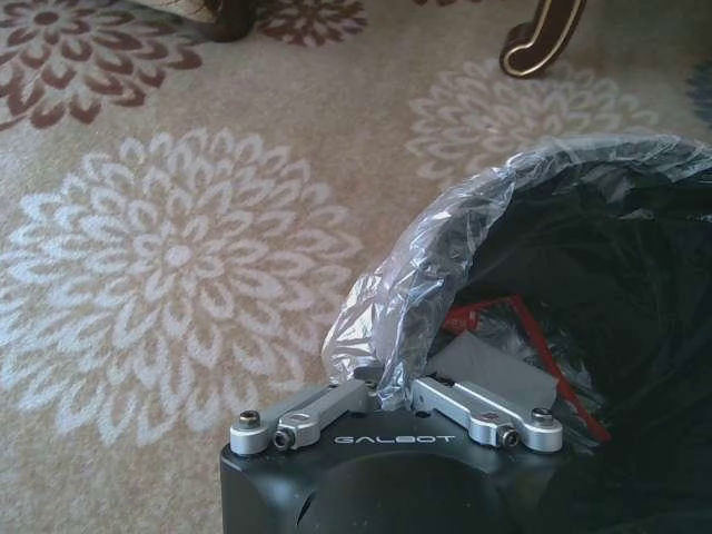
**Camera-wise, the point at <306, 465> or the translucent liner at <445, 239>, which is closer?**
the point at <306, 465>

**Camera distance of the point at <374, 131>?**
687 mm

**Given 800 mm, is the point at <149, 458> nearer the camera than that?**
yep

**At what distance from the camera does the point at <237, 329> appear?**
512 mm

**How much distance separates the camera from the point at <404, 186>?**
635 mm

